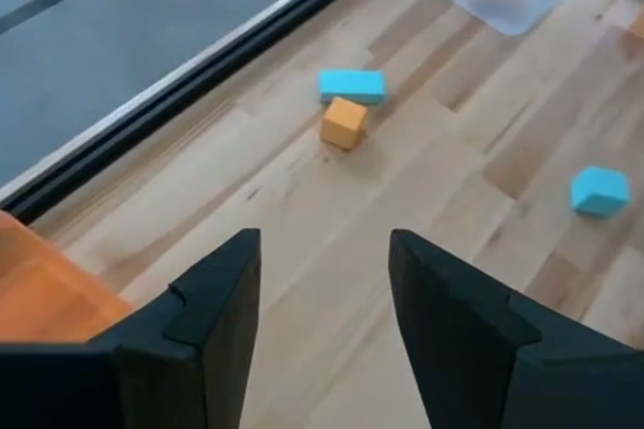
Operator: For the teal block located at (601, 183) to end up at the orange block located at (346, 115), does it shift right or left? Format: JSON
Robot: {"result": "left"}
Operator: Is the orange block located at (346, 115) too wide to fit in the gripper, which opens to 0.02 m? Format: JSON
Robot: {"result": true}
